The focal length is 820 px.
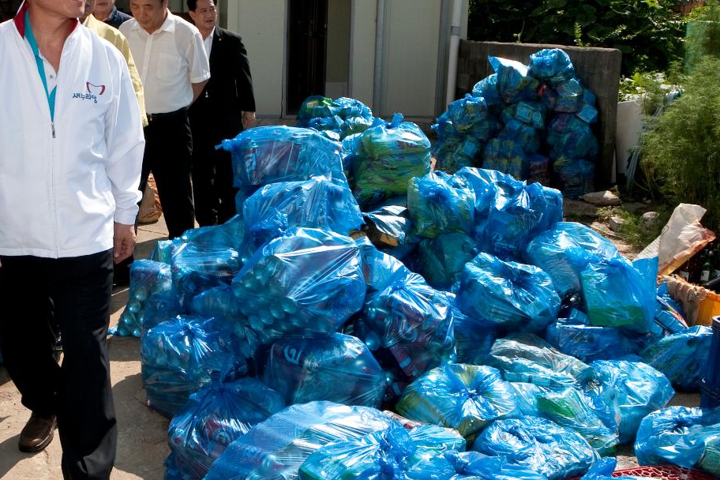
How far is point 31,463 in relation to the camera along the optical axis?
312cm

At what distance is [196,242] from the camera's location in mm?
4000

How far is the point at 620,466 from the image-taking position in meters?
3.34

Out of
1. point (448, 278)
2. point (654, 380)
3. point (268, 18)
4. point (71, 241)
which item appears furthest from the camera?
point (268, 18)

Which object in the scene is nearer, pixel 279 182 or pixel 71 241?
pixel 71 241

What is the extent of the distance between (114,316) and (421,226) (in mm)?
1786

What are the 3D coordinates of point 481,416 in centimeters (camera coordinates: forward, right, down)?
(307, 45, 65)

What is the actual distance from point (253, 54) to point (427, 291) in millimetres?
7305

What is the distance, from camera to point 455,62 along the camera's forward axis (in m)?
10.8

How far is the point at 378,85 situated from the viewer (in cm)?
1086

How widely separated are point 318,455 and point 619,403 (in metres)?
1.68

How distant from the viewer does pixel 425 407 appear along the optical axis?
3209 millimetres

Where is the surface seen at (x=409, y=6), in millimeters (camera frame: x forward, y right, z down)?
(10857, 655, -3101)

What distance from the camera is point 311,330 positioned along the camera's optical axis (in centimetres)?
319

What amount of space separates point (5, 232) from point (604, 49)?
6.74m

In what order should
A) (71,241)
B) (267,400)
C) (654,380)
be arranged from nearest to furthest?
(71,241) < (267,400) < (654,380)

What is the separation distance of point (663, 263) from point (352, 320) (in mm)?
2579

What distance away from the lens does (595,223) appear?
7164 millimetres

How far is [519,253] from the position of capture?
4.52 m

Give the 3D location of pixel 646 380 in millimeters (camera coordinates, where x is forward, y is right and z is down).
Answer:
(3618, 1242, 609)

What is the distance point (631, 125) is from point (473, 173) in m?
3.77

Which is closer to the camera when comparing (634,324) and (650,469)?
(650,469)
